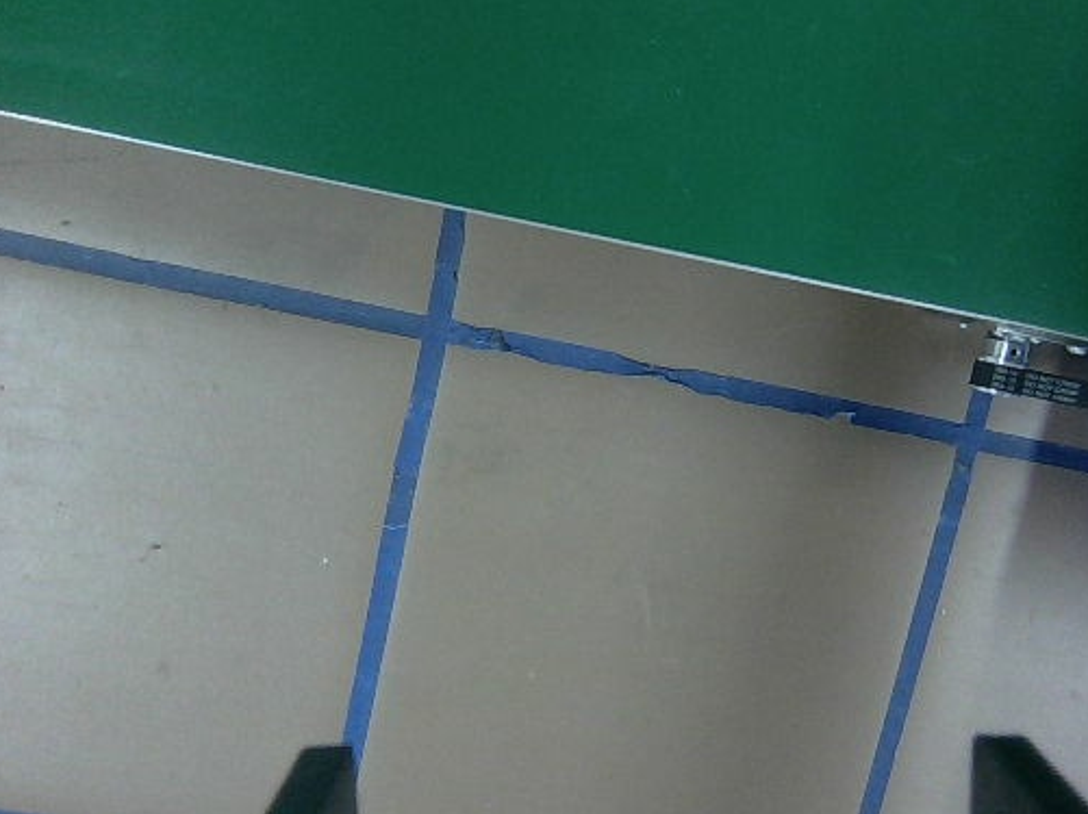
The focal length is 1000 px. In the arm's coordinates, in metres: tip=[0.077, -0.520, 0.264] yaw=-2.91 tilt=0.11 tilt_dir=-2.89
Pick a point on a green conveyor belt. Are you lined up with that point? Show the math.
Green conveyor belt: pixel (537, 53)
Where the gripper would land: (545, 482)
Offset right in the image ≈ -0.005 m
Offset up in the image ≈ 0.154 m
Image right, in the arm's axes = (cos(yaw), sin(yaw)) = (cos(-2.91), sin(-2.91)) = (-0.973, -0.230)
Image up, in the arm's axes = (-sin(yaw), cos(yaw)) = (0.230, -0.973)
Move = offset right × image right + offset up × image up = -0.005 × (-0.973, -0.230) + 0.154 × (0.230, -0.973) = (0.040, -0.149) m
Target = tip + move = (0.077, -0.520) + (0.040, -0.149) = (0.117, -0.669) m
Length of the move = √(0.040² + (-0.149)²) = 0.154 m
Lined up (within 0.02 m)? 0.154 ≥ 0.02, so no
